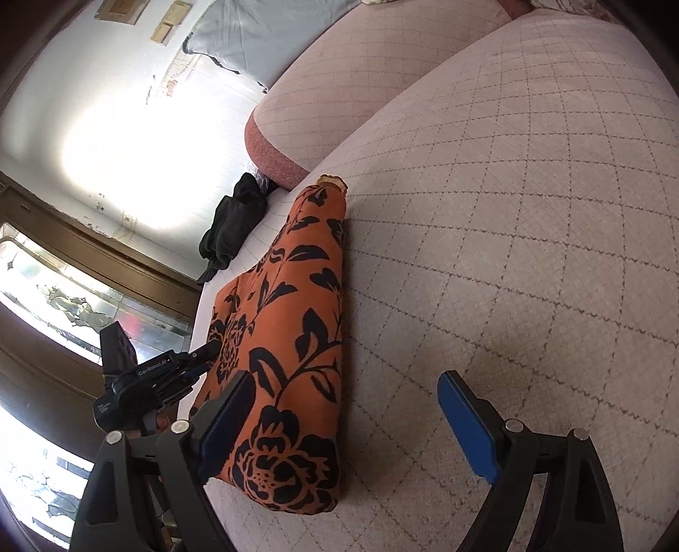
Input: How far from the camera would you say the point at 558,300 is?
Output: The z-distance from the camera to the point at 558,300 is 9.5 centimeters.
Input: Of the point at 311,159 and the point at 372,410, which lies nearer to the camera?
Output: Of the point at 311,159 and the point at 372,410, the one in front from the camera's view is the point at 372,410.
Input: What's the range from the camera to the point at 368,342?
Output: From where the picture was taken, the point at 368,342 is about 18.8 centimeters away.
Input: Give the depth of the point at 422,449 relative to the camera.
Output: The point at 422,449 is at a depth of 11.7 centimeters.
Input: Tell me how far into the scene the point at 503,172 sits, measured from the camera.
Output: Along the camera's viewing axis, the point at 503,172 is 14.7 centimeters out.
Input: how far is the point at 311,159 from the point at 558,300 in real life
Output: A string stretched from the point at 558,300 to the point at 311,159 would measure 57.7 centimeters.
